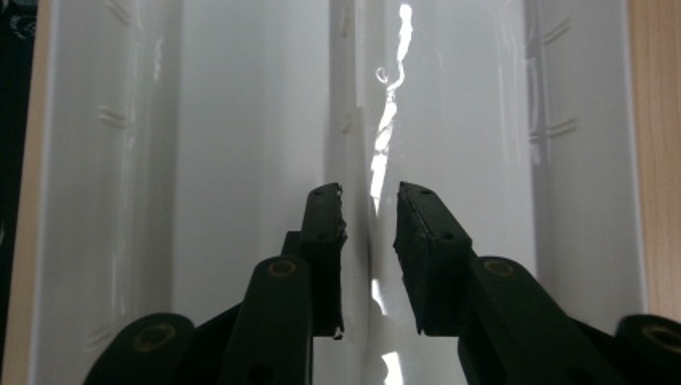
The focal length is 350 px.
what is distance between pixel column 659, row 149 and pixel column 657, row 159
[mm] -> 8
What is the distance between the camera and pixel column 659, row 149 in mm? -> 259
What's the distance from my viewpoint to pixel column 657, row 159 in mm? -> 258
